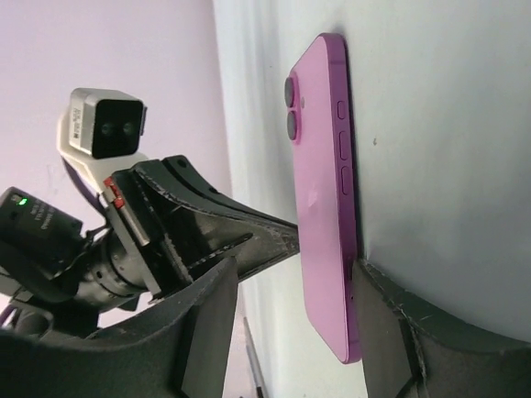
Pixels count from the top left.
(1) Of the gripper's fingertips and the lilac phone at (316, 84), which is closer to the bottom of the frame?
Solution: The gripper's fingertips
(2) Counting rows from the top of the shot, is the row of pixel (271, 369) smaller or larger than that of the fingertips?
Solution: Larger
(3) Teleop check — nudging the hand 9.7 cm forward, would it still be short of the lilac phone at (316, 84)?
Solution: No
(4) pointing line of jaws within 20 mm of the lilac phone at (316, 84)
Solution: No
